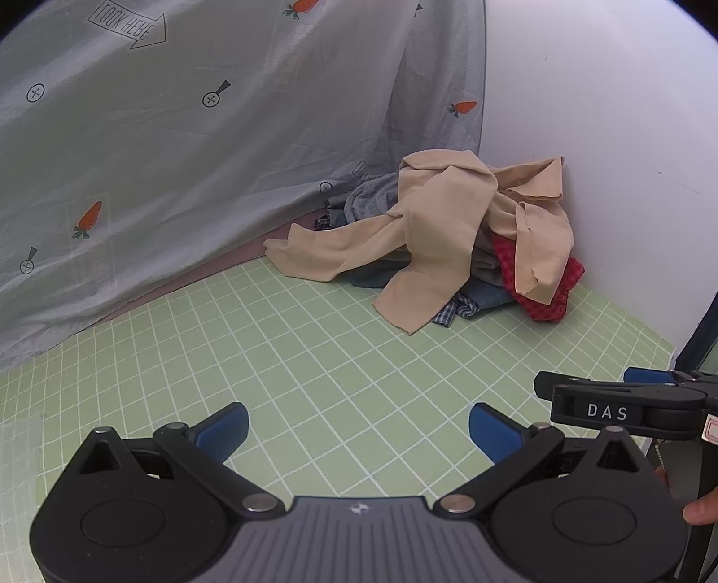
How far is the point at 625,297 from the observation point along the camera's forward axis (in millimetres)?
505

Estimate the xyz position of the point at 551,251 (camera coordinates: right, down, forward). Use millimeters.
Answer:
(276, -109, 415)

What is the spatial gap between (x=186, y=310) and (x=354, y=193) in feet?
1.199

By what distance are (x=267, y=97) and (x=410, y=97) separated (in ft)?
1.061

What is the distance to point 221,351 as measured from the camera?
0.441 m

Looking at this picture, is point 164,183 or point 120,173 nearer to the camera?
point 120,173

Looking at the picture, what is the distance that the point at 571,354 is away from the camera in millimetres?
444

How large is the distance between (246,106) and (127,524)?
580 mm

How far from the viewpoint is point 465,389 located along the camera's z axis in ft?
1.316

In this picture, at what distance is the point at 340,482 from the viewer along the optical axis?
310 mm

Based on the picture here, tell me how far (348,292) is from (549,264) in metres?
0.314

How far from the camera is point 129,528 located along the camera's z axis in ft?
0.143

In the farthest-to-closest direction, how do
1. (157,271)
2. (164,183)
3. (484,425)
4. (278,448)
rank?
(157,271), (164,183), (278,448), (484,425)

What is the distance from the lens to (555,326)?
49.0cm

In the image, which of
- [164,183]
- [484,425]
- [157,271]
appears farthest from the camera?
[157,271]

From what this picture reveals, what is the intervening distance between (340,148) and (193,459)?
64.9 cm

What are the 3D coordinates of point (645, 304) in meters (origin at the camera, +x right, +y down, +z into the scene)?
(0.553, -0.045, 0.468)

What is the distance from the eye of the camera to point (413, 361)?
43.4cm

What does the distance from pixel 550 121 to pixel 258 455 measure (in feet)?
2.447

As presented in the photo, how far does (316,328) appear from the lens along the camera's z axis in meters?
0.477

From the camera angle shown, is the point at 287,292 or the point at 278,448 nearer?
the point at 278,448

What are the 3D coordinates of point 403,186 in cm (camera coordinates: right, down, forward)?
(7.3, -22.6, 50.3)

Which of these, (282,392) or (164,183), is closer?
(282,392)
